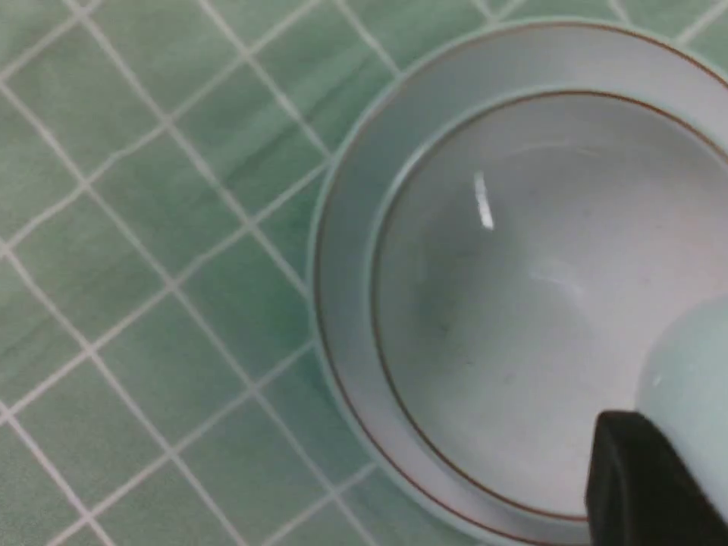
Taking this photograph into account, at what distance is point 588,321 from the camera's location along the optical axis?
0.240 meters

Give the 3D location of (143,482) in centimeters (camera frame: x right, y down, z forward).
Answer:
(-8.1, 7.8, 26.1)

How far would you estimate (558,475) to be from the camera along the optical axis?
0.761 ft

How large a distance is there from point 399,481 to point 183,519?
0.278ft

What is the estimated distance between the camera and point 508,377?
23.9 centimetres

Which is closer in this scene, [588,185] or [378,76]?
[588,185]

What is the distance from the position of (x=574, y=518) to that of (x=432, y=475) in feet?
0.162

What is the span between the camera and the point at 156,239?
26.1cm

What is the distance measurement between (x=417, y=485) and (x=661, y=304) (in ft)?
0.350

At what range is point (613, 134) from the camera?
0.724 feet

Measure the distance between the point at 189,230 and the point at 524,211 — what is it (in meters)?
0.122

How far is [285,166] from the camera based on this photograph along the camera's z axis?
257mm

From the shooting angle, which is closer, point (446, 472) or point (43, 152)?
point (446, 472)

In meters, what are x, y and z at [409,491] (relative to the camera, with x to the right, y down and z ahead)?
(0.016, 0.075, 0.235)

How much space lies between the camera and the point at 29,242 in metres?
0.265

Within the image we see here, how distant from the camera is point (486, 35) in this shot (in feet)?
0.764

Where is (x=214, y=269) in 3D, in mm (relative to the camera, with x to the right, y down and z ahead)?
(-55, -1, 259)

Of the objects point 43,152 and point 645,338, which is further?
point 43,152

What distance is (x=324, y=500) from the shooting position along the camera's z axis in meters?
0.255

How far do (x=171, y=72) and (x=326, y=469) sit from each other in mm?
157

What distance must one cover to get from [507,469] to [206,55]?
0.604ft
